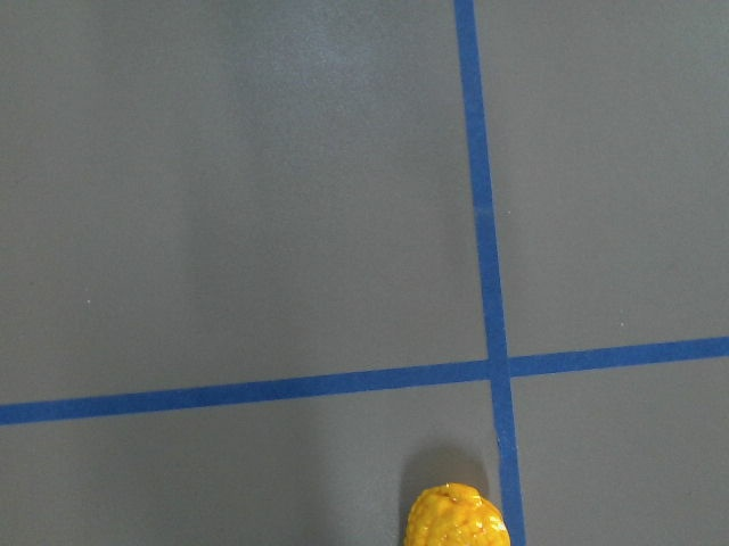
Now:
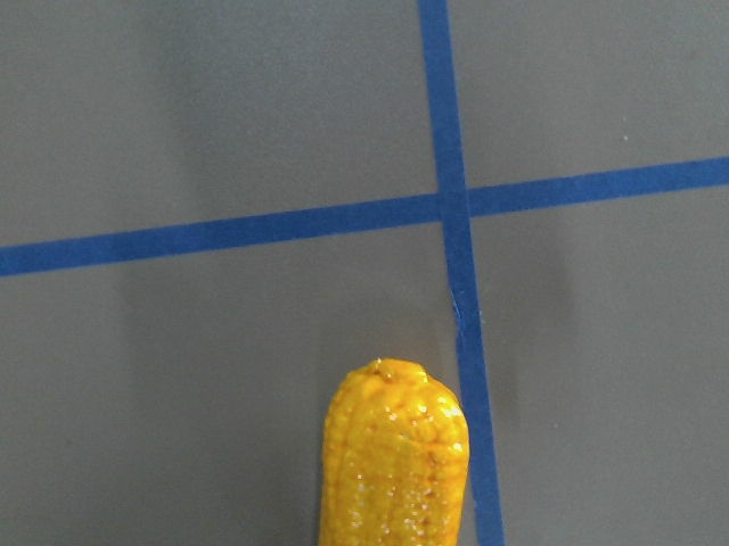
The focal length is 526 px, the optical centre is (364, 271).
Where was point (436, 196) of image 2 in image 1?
[486, 361]
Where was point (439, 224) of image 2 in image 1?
[488, 382]
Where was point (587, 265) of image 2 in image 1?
[595, 414]
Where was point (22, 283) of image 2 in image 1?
[196, 414]
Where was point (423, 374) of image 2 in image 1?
[478, 498]
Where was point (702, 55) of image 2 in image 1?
[677, 267]
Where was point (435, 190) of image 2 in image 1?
[486, 357]
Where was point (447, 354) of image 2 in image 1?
[492, 476]
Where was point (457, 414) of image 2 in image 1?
[502, 529]
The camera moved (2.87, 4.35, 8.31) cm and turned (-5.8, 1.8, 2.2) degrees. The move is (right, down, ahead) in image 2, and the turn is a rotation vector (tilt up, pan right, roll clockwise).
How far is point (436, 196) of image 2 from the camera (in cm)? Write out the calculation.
Match in image 1: (486, 361)
Lens distortion: small
Corrected for the turn = (486, 361) rotated by (5.8, -1.8, -2.2) degrees = (470, 302)
Shift in y = 302 - 196 = 106 px
Pixels from centre = 302 - 271 = 31 px
Depth = (focal length × move down - pixels from centre × move ahead) / shift = (526 × 4.35 - 31 × 8.31) / 106 = (2288.1 - 257.61) / 106 = 2030.49 / 106 = 19.2 cm
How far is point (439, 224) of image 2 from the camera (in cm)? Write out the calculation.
Match in image 1: (488, 382)
Lens distortion: small
Corrected for the turn = (488, 382) rotated by (5.8, -1.8, -2.2) degrees = (472, 322)
Shift in y = 322 - 224 = 98 px
Pixels from centre = 322 - 271 = 51 px
Depth = (focal length × move down - pixels from centre × move ahead) / shift = (526 × 4.35 - 51 × 8.31) / 98 = (2288.1 - 423.81) / 98 = 1864.29 / 98 = 19.0 cm
